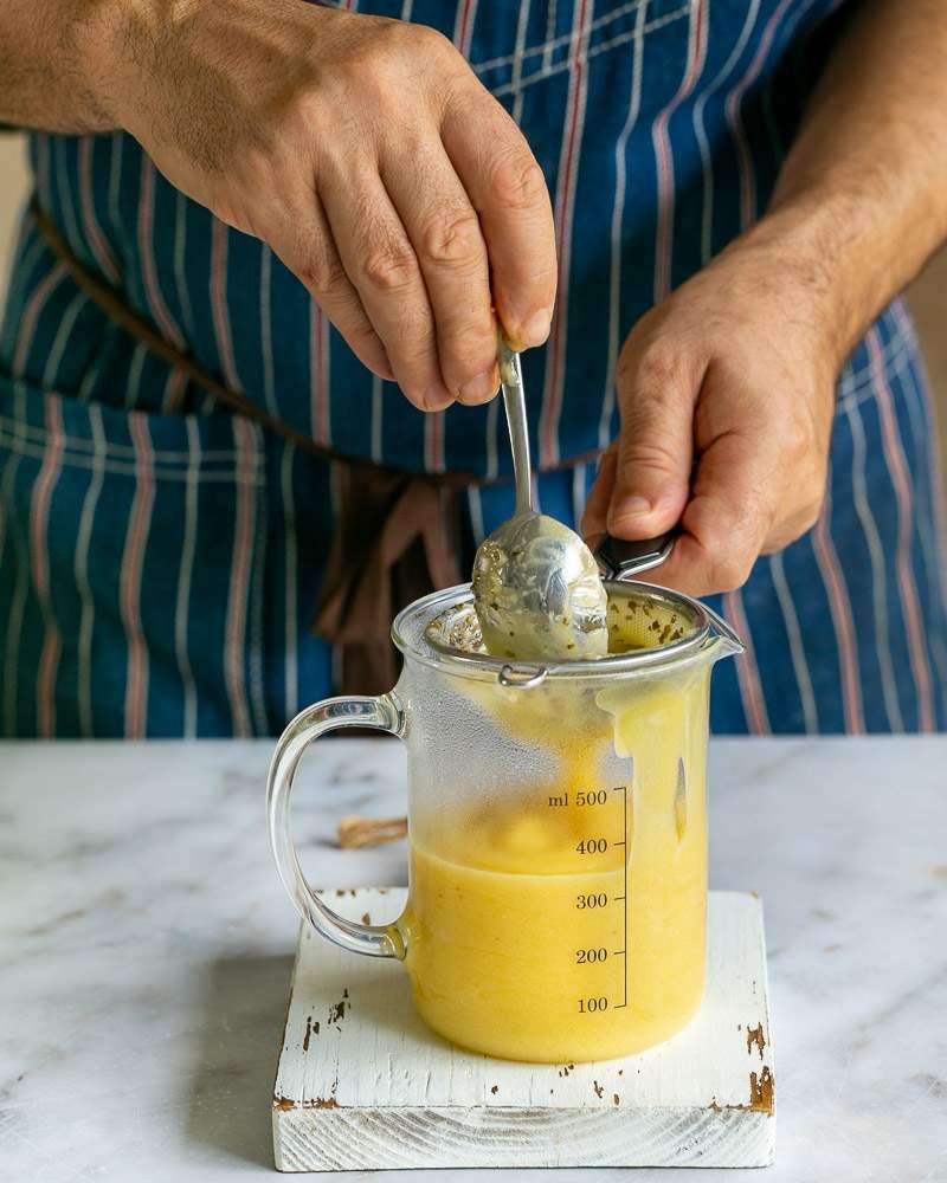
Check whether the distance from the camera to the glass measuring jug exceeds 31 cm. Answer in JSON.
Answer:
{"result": true}
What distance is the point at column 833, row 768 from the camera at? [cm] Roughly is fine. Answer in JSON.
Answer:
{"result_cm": 98}
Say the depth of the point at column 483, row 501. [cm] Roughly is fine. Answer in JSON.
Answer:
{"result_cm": 108}
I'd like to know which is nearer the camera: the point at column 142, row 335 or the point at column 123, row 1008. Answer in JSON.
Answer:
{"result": "point at column 123, row 1008"}
